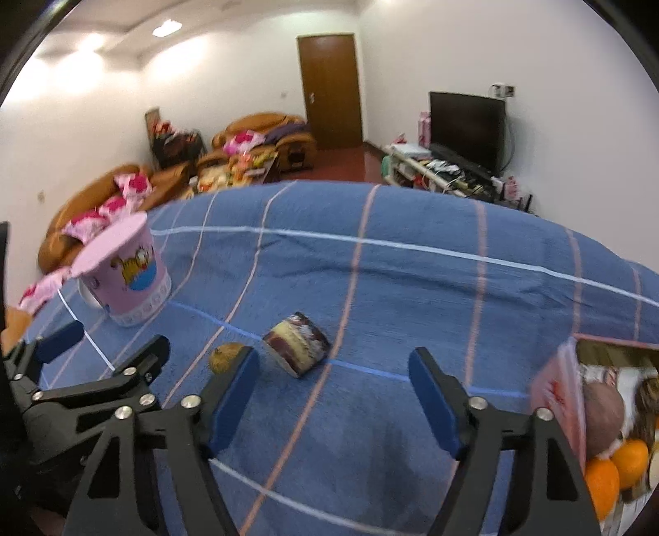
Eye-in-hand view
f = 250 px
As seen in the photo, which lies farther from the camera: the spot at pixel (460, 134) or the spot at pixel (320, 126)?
The spot at pixel (320, 126).
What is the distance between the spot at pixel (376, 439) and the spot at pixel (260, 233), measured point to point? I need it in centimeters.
Approximately 18.5 cm.
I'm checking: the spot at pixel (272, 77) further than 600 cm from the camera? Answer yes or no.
No.
